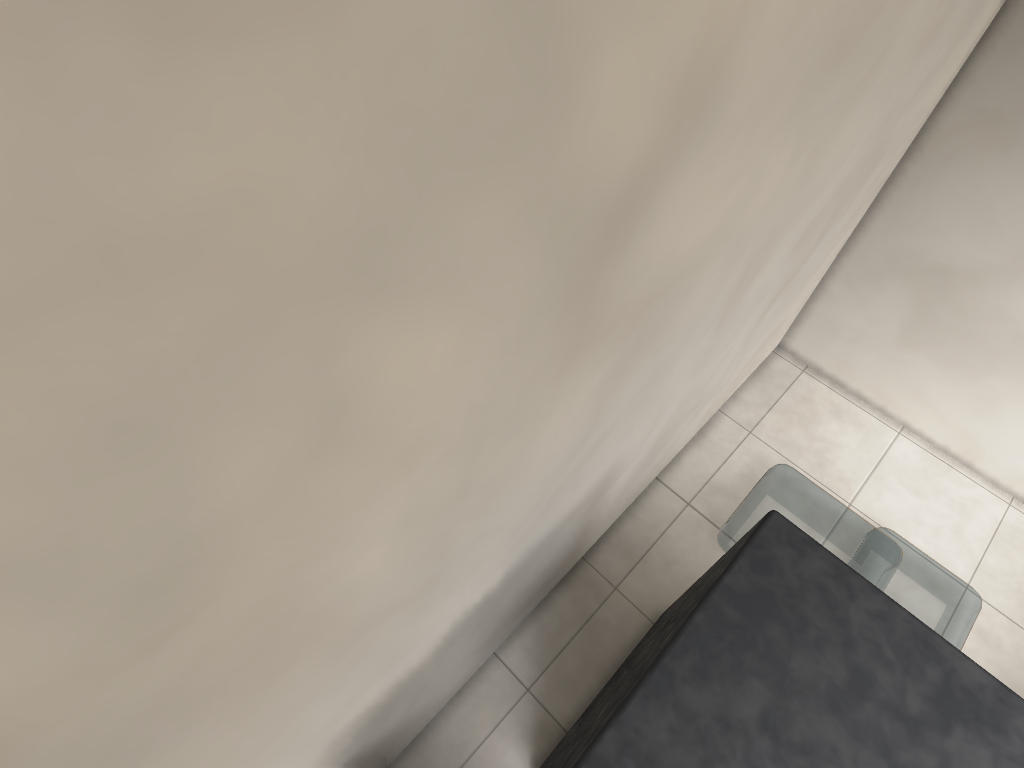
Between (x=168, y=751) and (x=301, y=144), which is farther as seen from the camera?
(x=168, y=751)

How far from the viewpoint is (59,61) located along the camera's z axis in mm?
170

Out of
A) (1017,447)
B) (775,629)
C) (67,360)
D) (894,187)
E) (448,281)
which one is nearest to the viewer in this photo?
(67,360)

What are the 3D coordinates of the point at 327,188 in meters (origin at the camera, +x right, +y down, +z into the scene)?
(-0.085, -0.090, 0.267)

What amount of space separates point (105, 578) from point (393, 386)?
0.20m

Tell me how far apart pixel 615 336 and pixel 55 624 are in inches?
23.04

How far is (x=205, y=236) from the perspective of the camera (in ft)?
0.78

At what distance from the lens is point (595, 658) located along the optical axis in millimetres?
1712

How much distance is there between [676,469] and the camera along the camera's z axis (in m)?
2.06

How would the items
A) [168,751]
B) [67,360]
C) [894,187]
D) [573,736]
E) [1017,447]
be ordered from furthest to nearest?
[1017,447] → [894,187] → [573,736] → [168,751] → [67,360]

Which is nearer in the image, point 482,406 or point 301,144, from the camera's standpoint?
point 301,144

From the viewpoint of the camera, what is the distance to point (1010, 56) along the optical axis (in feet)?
4.52

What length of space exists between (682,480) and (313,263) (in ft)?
6.33

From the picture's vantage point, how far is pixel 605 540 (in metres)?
1.91

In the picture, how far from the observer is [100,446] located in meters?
0.26

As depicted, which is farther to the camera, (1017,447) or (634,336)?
(1017,447)

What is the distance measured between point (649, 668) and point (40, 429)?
919mm

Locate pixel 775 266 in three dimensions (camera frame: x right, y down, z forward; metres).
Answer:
(0.564, -0.252, 1.243)

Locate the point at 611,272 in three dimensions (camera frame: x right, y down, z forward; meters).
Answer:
(0.100, -0.112, 0.583)

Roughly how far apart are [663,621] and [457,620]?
0.64 meters

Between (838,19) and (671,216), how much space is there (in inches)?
10.94

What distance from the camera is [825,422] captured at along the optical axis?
7.193ft

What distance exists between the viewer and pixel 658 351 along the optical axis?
36.78 inches
